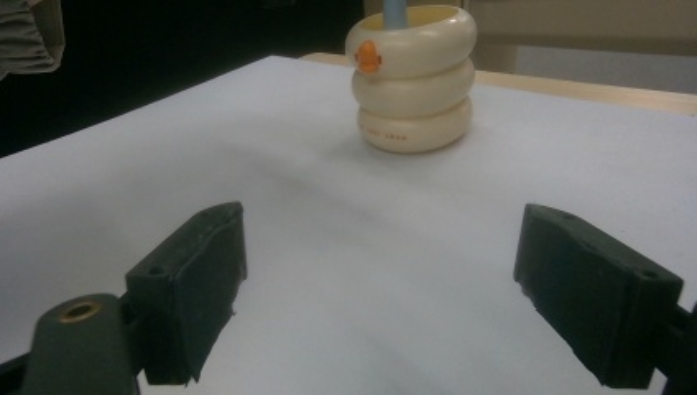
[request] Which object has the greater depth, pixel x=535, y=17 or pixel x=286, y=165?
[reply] pixel x=535, y=17
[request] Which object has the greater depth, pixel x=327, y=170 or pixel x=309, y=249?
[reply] pixel x=327, y=170
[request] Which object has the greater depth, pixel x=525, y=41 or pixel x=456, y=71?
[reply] pixel x=525, y=41
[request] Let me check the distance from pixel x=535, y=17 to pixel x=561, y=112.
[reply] about 1.472 meters
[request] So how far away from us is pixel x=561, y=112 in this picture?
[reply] about 0.325 meters
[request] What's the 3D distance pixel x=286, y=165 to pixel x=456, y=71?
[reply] about 0.162 meters
